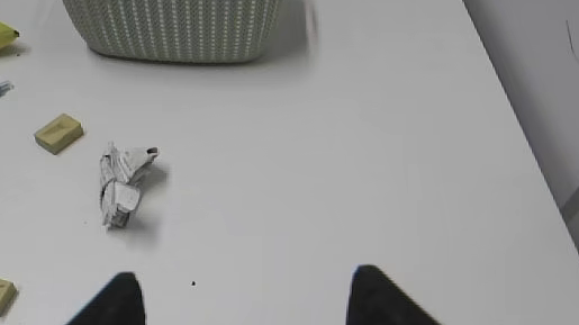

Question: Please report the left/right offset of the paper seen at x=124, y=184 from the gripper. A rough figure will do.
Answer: 8 centimeters to the left

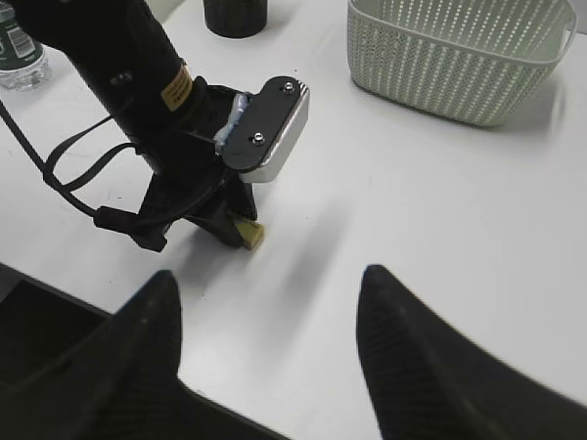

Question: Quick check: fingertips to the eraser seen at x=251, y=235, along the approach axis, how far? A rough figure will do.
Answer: 24 centimeters

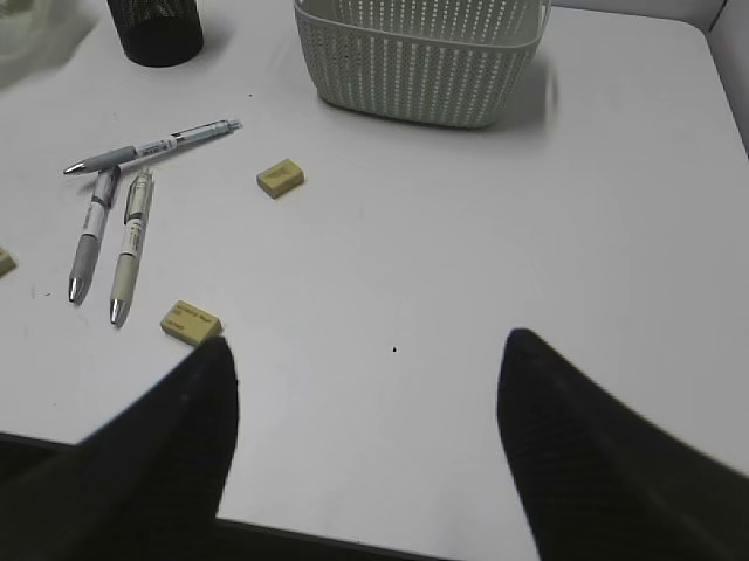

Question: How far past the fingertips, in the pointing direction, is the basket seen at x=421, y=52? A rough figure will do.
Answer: 37 centimeters

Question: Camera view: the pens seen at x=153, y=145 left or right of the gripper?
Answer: left

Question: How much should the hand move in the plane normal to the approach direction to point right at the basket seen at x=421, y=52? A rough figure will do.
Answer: 5 centimeters to the right / 3 centimeters up

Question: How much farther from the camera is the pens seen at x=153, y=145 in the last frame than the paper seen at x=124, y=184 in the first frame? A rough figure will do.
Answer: 8 centimeters

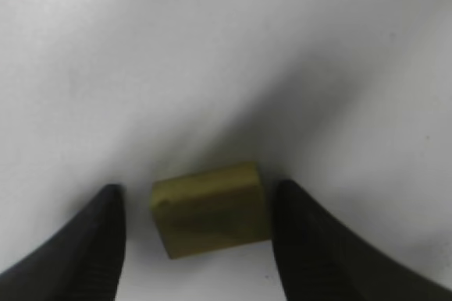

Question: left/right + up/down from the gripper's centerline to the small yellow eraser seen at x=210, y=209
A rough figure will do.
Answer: 0 centimeters to the right / 1 centimeter up

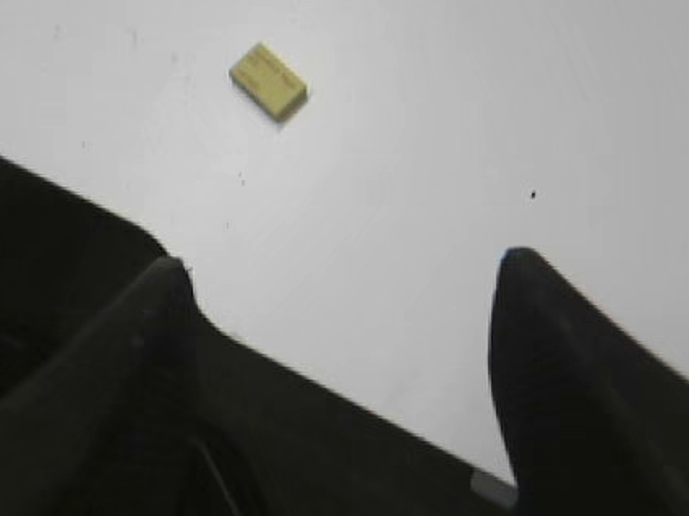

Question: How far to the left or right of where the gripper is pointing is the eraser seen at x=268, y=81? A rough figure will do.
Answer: 3 centimeters to the left

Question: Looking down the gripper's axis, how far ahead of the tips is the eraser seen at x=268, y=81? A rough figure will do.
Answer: 25 centimeters

